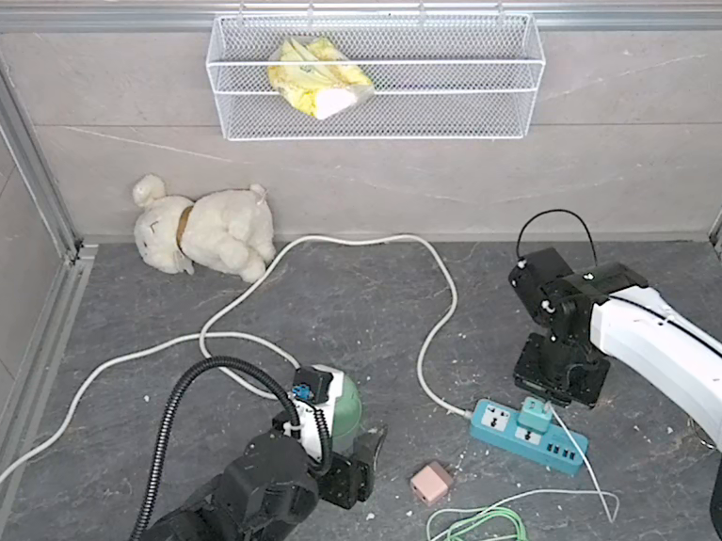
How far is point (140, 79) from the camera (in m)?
1.03
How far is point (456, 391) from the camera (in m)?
1.03
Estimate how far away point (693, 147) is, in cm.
111.8
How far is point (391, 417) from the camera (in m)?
1.01
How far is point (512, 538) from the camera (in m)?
0.88
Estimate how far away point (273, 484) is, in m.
0.57
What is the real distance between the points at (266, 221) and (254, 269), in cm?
8.3
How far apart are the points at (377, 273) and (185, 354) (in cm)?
35.1
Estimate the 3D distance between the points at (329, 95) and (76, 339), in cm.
58.0
